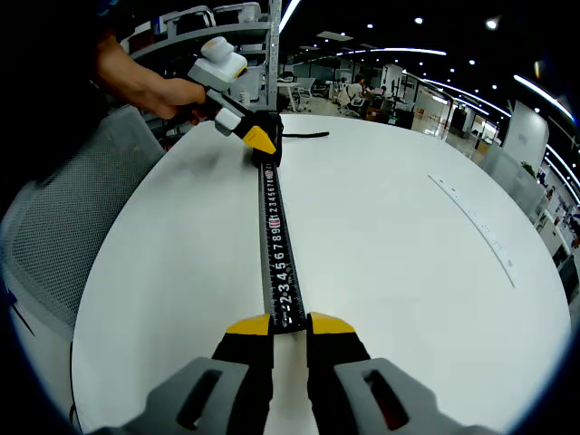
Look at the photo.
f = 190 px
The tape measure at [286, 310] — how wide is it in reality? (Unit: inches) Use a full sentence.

The true width of the tape measure at [286, 310] is 0.9 in.

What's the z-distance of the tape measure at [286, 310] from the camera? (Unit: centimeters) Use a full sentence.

Measured from the camera, the tape measure at [286, 310] is 12.1 cm away.

